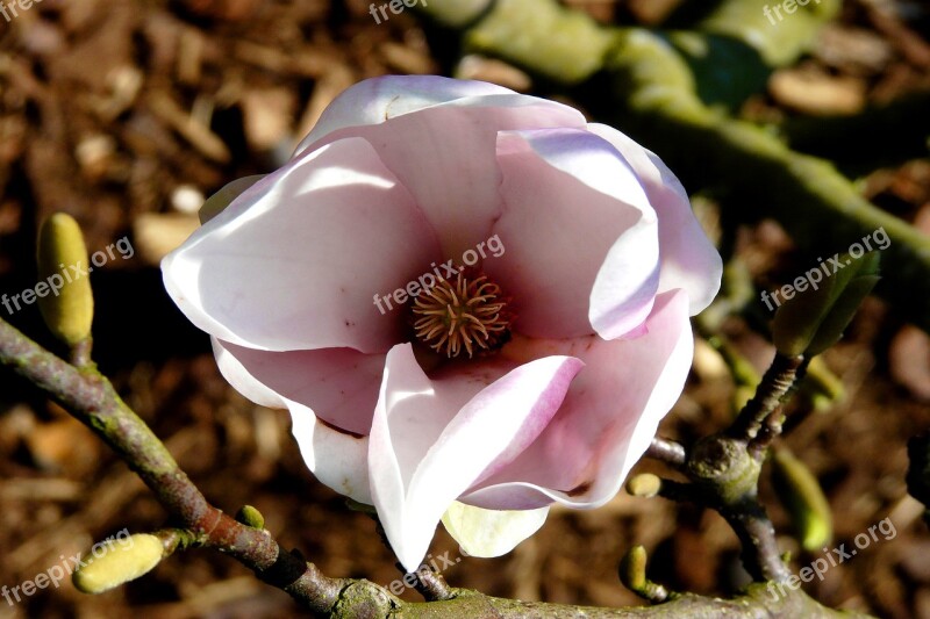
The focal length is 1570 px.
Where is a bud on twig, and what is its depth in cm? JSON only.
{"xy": [64, 280], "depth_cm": 29.0}
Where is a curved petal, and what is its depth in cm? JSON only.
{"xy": [455, 156], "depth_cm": 34.7}
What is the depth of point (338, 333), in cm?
35.0
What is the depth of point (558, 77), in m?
0.511
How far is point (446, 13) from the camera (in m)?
0.483
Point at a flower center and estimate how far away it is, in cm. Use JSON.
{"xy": [462, 316], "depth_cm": 38.0}
